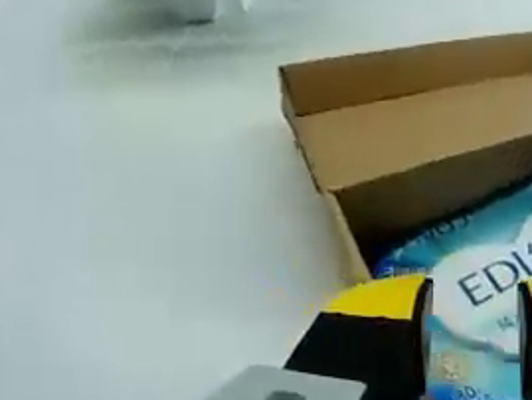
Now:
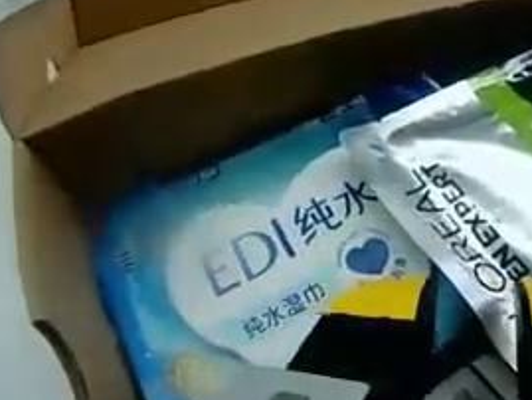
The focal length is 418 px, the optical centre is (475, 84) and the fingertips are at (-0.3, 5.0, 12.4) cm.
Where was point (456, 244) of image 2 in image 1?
out of view
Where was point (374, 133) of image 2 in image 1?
out of view
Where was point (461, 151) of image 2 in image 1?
out of view
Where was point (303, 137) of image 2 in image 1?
[528, 196]
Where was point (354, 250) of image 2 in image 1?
out of view
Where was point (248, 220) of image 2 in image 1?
[494, 253]
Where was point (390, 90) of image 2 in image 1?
out of view
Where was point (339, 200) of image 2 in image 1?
out of view
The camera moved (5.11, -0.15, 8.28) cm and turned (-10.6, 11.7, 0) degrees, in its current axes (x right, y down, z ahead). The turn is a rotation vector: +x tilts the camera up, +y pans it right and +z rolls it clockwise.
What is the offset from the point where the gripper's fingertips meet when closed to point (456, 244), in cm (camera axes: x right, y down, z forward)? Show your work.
Match in image 1: out of view, so can't triangulate
Depth ~ 13.3 cm
Right of the camera ~ -0.6 cm
Down from the camera ~ 5.4 cm
From the fingertips = (right, down, depth) - fingertips = (-0.6, 5.4, 13.3) - (-0.3, 5.0, 12.4) = (-0.3, 0.4, 0.9) cm
Between the fingers? maybe
